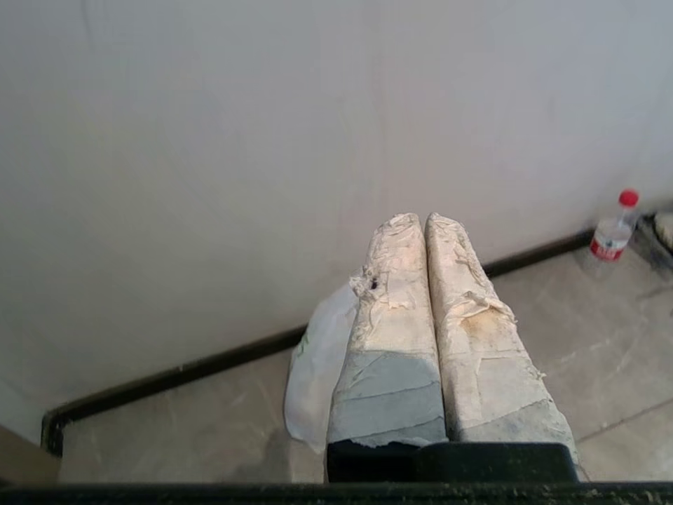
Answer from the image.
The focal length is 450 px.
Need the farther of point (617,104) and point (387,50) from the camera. point (617,104)
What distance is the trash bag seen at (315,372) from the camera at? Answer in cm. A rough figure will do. 67cm
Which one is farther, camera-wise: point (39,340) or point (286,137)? point (39,340)
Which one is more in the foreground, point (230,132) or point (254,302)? point (230,132)
